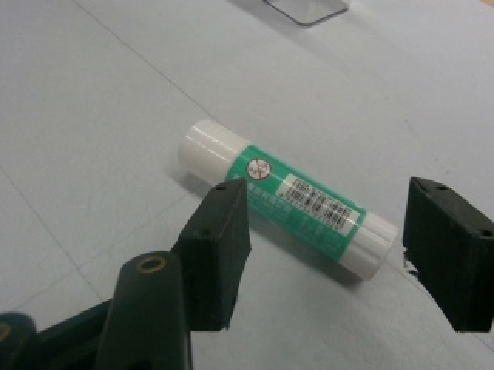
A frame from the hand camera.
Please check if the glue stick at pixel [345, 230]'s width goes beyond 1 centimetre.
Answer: yep
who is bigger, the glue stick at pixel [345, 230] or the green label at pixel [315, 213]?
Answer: the glue stick
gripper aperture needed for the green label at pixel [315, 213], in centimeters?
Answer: 2.3 centimetres
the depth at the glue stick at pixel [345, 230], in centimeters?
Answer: 12.9 centimetres
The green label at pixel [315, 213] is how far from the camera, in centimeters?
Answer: 13.1 centimetres
